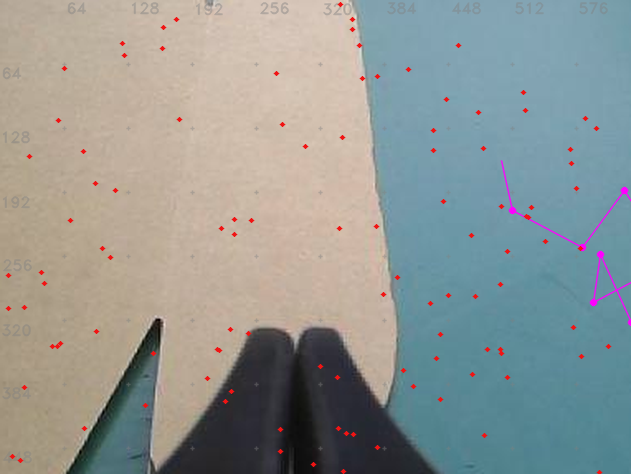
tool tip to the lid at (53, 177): 31.3 centimetres
